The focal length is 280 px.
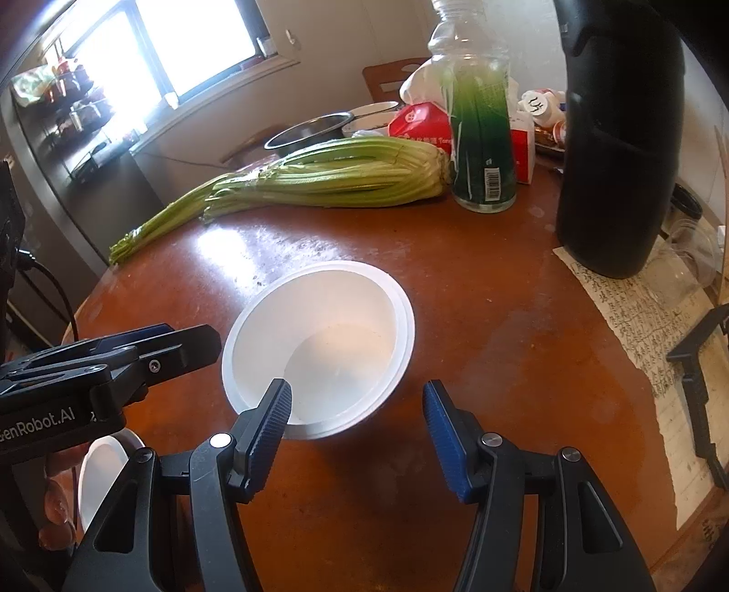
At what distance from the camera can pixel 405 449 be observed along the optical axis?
143 mm

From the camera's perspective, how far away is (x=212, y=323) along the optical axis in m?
0.253

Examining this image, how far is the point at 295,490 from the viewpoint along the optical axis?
0.462 feet

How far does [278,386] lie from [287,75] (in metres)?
1.335

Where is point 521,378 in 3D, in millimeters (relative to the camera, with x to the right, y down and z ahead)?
(98, 41, 148)

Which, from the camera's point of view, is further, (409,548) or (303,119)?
(303,119)

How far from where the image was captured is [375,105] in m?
0.461

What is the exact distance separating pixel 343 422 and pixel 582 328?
171 mm

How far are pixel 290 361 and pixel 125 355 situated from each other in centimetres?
11.9

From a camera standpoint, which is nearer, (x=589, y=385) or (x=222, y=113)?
(x=589, y=385)

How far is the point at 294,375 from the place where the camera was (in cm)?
17.8

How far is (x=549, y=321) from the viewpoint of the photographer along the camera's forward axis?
0.534 feet

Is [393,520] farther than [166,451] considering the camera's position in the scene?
No

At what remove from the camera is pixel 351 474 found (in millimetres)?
141

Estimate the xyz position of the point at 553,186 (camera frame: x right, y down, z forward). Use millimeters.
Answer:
(229, -149, 250)

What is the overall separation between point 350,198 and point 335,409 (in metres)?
0.229

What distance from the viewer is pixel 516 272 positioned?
0.640 ft

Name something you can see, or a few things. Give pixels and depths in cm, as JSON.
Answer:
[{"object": "white bowl", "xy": [337, 328], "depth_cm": 18.9}]
